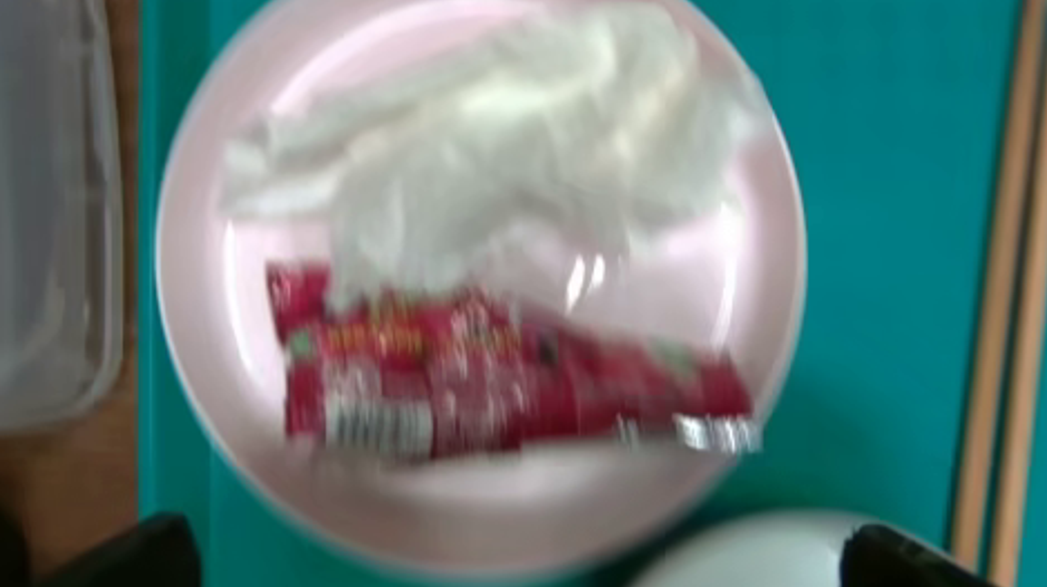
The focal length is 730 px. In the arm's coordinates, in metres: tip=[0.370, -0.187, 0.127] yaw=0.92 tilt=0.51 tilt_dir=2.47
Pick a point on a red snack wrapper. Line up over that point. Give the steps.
Red snack wrapper: pixel (449, 376)
Spot straight below the gripper: (515, 437)
Error right in the image ≈ -0.019 m
Error up in the image ≈ 0.017 m
Image right, in the arm's axes = (cos(yaw), sin(yaw)) = (cos(0.92), sin(0.92)) = (0.606, 0.796)
Image up, in the arm's axes = (-sin(yaw), cos(yaw)) = (-0.796, 0.606)
Move = error right * image right + error up * image up = -0.019 * (0.606, 0.796) + 0.017 * (-0.796, 0.606) = (-0.025, -0.005) m
New position = tip + move = (0.370, -0.187) + (-0.025, -0.005) = (0.345, -0.192) m
Length of the move = sqrt((-0.025)^2 + (-0.005)^2) = 0.025 m
Already lined up (within 0.02 m)? 0.025 >= 0.02, so no
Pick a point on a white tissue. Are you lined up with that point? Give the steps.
White tissue: pixel (563, 128)
Spot straight below the gripper: (515, 437)
Error right in the image ≈ 0.014 m
Error up in the image ≈ 0.094 m
Image right, in the arm's axes = (cos(yaw), sin(yaw)) = (cos(0.92), sin(0.92)) = (0.606, 0.796)
Image up, in the arm's axes = (-sin(yaw), cos(yaw)) = (-0.796, 0.606)
Move = error right * image right + error up * image up = 0.014 * (0.606, 0.796) + 0.094 * (-0.796, 0.606) = (-0.066, 0.068) m
New position = tip + move = (0.370, -0.187) + (-0.066, 0.068) = (0.304, -0.119) m
Length of the move = sqrt((-0.066)^2 + 0.068^2) = 0.095 m
Lined up (within 0.02 m)? 0.095 >= 0.02, so no
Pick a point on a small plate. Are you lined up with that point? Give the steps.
Small plate: pixel (519, 516)
Spot straight below the gripper: (515, 437)
Error right in the image ≈ 0.002 m
Error up in the image ≈ -0.025 m
Image right, in the arm's axes = (cos(yaw), sin(yaw)) = (cos(0.92), sin(0.92)) = (0.606, 0.796)
Image up, in the arm's axes = (-sin(yaw), cos(yaw)) = (-0.796, 0.606)
Move = error right * image right + error up * image up = 0.002 * (0.606, 0.796) + (-0.025) * (-0.796, 0.606) = (0.021, -0.014) m
New position = tip + move = (0.370, -0.187) + (0.021, -0.014) = (0.391, -0.201) m
Length of the move = sqrt(0.021^2 + (-0.014)^2) = 0.025 m
Lined up (within 0.02 m)? 0.025 >= 0.02, so no
